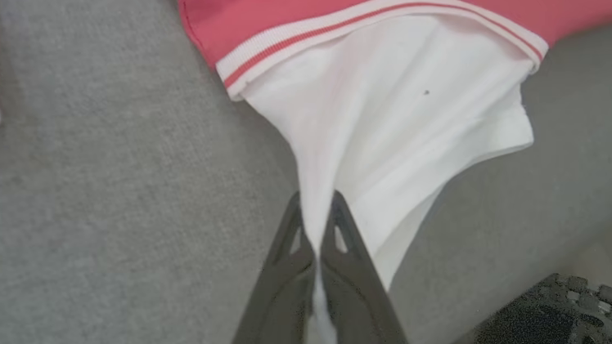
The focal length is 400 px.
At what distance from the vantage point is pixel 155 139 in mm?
158

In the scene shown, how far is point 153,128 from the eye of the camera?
0.159 m

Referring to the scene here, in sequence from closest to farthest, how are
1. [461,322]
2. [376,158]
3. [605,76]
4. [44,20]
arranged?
1. [376,158]
2. [44,20]
3. [461,322]
4. [605,76]

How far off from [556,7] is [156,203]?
250 mm

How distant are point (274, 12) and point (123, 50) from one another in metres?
0.064

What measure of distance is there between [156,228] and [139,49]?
0.240 feet

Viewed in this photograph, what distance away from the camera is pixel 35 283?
136 mm

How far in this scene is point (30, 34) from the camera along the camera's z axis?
15.1 centimetres

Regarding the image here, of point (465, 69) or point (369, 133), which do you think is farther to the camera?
point (465, 69)

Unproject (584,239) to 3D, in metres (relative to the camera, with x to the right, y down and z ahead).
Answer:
(0.177, 0.043, 0.247)

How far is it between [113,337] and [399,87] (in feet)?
0.439

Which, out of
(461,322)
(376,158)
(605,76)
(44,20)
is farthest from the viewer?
(605,76)

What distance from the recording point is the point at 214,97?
17.0 centimetres

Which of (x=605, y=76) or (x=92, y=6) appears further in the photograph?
(x=605, y=76)

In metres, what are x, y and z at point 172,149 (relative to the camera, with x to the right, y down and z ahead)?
(-0.053, -0.009, 0.160)

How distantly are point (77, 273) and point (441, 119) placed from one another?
0.460ft

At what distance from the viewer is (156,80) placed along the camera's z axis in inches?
6.43

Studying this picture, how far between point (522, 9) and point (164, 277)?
22.7 cm

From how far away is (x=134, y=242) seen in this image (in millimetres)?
149

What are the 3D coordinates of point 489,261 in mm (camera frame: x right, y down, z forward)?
(98, 48, 212)

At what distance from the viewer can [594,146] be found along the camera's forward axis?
260 mm

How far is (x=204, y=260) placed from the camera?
156 mm

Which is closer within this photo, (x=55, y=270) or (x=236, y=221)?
(x=55, y=270)
